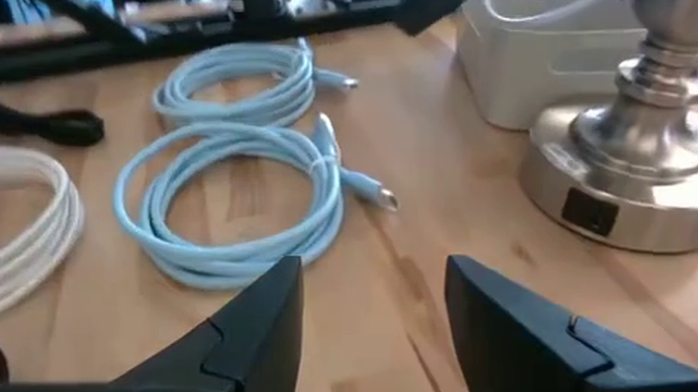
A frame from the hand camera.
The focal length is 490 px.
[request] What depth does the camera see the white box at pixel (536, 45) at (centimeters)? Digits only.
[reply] 32.6
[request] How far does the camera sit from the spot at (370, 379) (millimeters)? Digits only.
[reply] 225
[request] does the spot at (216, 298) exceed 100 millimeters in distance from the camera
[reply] Yes
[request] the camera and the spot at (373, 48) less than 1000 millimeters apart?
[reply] Yes
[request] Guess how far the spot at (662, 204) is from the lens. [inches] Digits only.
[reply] 10.3
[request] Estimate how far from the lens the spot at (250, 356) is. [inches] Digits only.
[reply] 2.5
